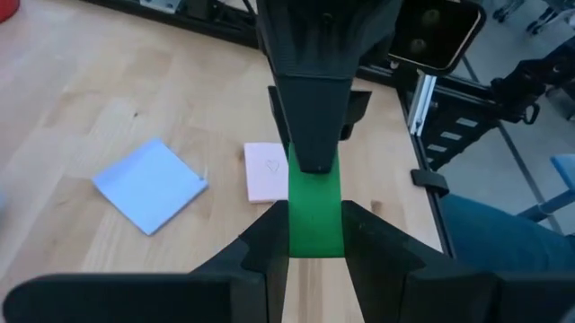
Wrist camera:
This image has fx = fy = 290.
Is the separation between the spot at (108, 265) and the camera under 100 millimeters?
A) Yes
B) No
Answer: B)
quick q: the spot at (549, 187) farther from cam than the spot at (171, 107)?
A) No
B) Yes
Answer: B)
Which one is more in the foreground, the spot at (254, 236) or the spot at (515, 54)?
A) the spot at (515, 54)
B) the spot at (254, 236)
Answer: B)
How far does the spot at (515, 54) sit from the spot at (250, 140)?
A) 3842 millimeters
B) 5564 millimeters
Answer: A)
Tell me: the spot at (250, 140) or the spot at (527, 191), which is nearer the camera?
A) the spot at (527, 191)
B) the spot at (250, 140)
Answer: B)
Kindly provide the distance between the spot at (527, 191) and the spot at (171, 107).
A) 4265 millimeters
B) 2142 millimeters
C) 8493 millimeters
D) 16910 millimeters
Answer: B)
